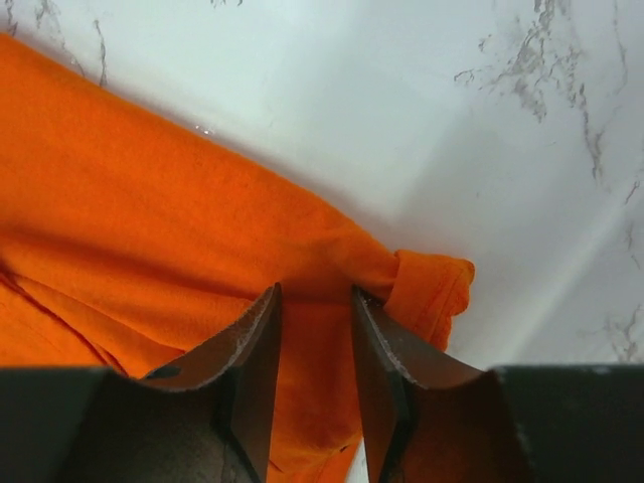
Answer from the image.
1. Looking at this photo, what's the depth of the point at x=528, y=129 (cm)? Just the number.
13.4
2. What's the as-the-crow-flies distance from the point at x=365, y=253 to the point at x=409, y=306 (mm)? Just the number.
24
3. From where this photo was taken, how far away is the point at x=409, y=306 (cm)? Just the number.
14.1
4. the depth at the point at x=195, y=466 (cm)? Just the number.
6.0
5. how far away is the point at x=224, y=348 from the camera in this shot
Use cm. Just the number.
8.8
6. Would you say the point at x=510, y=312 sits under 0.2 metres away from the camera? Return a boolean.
true
